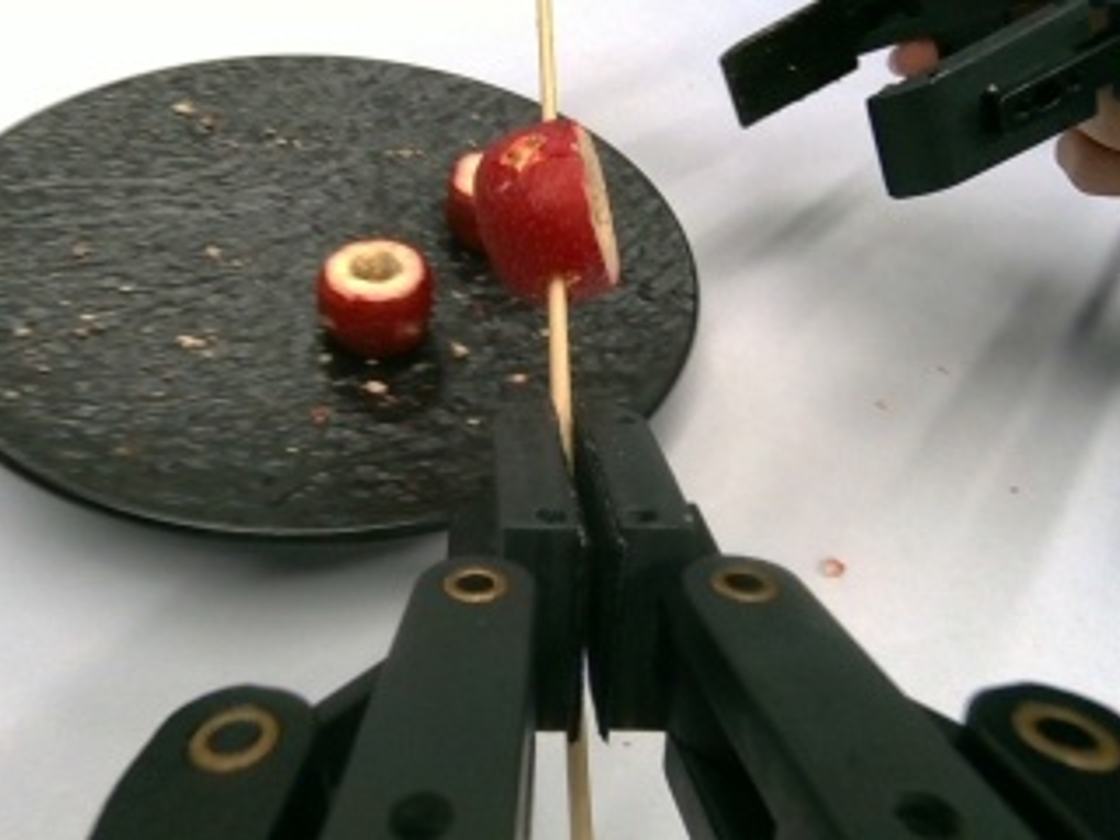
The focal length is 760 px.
To pick up the red fruit slice at pixel (376, 278), how wide is it across?

Approx. 2.8 centimetres.

